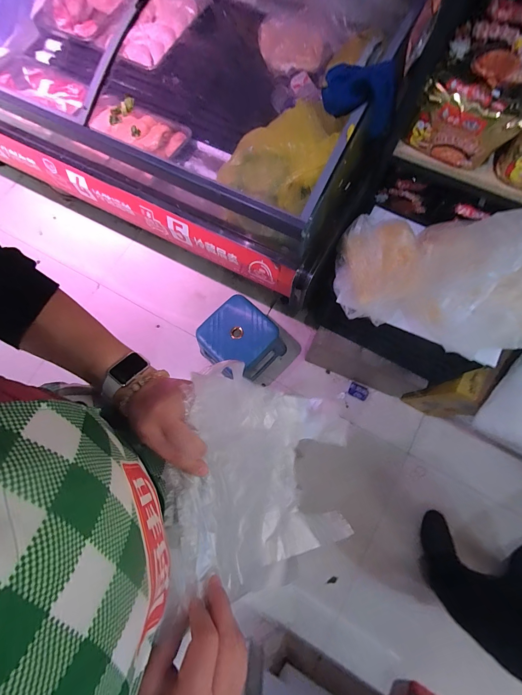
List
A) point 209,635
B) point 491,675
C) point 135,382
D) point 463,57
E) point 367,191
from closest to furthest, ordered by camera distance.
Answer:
point 209,635 < point 135,382 < point 463,57 < point 367,191 < point 491,675

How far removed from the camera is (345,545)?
117.2 centimetres

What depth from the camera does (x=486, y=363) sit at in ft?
2.381

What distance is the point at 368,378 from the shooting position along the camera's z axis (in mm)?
1189

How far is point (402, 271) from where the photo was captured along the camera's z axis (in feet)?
2.512

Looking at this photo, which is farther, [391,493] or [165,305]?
[165,305]

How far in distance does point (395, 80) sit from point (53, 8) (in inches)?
50.76

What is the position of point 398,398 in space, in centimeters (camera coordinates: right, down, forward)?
(57.2, 21.3, 124.3)

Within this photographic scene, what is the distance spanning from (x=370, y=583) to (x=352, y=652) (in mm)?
232

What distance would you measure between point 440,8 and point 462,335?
59.5 centimetres

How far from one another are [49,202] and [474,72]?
6.296 ft

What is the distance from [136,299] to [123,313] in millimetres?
94

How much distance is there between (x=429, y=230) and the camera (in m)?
0.782

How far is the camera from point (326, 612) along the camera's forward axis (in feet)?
3.604

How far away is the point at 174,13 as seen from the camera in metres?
1.002

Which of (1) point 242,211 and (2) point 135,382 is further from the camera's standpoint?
(1) point 242,211

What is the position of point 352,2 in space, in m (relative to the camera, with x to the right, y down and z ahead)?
(0.254, -0.958, 0.829)

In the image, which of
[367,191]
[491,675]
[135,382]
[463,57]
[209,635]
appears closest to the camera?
[209,635]

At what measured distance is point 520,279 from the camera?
0.689m

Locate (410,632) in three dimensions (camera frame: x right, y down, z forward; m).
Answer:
(0.520, 0.993, 1.043)

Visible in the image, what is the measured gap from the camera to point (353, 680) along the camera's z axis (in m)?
1.032

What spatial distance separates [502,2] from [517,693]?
1.723 meters

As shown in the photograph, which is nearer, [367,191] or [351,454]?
[367,191]
